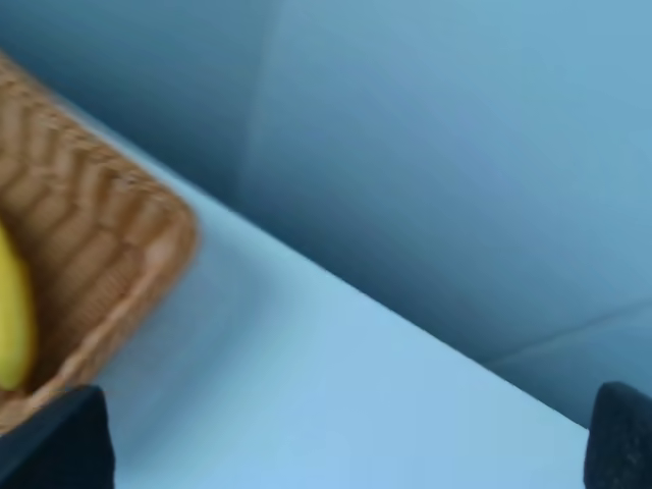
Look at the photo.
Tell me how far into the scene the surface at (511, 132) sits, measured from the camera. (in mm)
approximately 454mm
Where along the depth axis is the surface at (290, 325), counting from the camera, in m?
approximately 0.507m
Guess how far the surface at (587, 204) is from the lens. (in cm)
approximately 47.2cm
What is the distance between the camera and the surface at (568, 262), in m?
approximately 0.530m
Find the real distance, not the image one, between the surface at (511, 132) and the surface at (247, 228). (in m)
approximately 0.223m
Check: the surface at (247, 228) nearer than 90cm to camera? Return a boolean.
true
